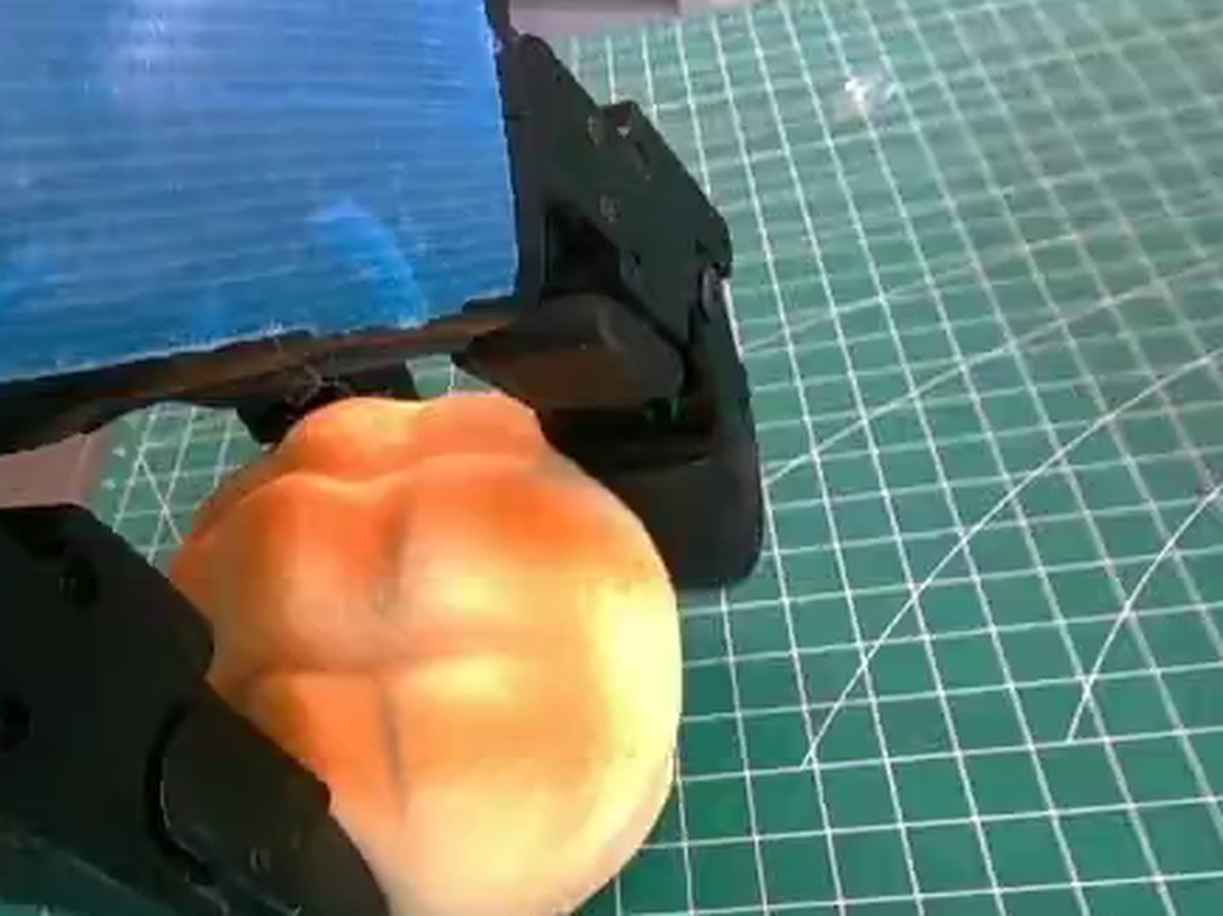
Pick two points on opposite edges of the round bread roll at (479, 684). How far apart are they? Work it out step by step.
Real size ≈ 5.1 cm
Endpoints: (305, 423), (609, 877)
Size in pixels = √((609 - 305)² + (877 - 423)²) = 546 px
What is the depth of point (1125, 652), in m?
0.18
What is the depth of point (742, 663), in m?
0.19
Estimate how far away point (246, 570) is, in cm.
9.6
